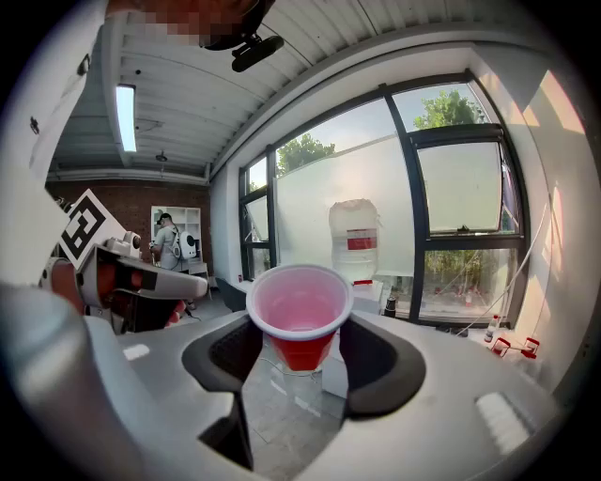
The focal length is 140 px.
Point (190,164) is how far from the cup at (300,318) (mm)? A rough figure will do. 3975
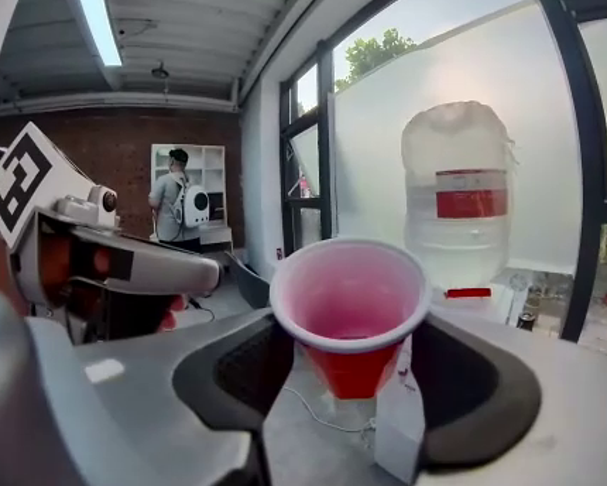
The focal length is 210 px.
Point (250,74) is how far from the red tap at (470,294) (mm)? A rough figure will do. 3189
